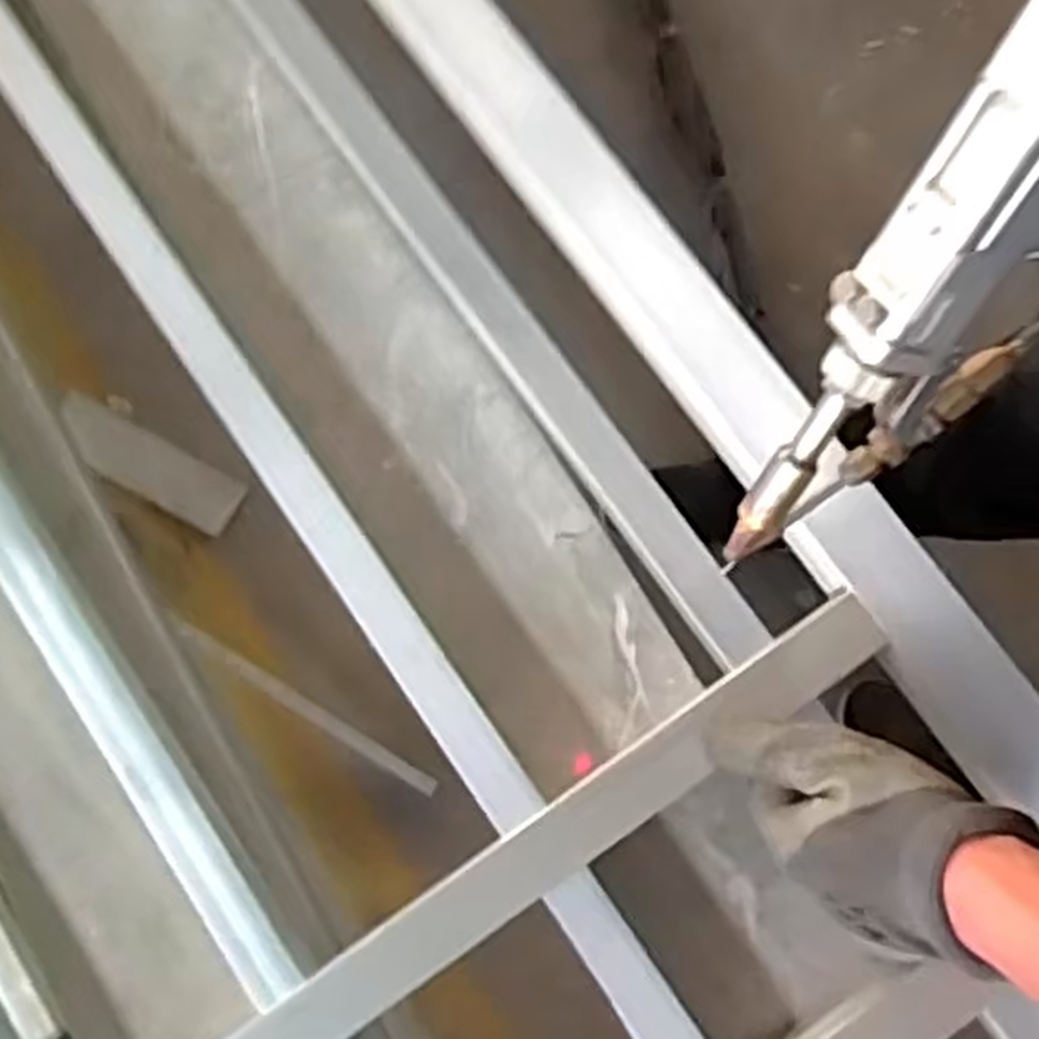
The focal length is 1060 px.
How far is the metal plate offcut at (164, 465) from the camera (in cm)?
127.9
